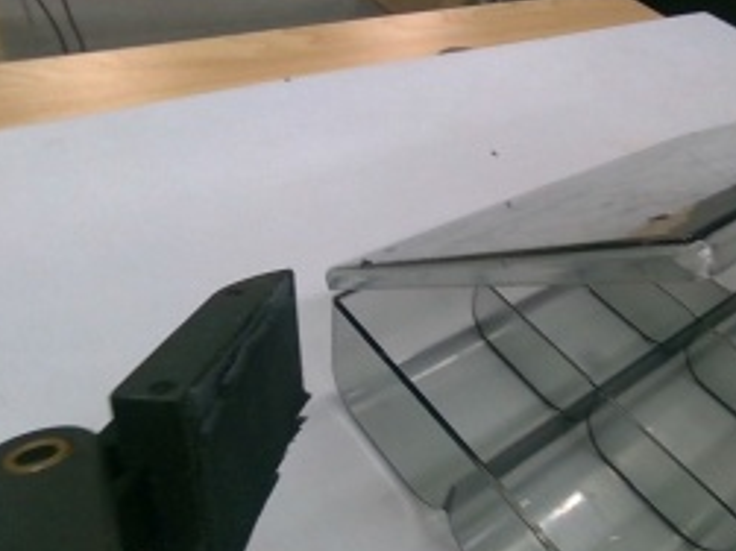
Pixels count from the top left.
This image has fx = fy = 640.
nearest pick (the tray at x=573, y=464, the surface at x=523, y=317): The tray at x=573, y=464.
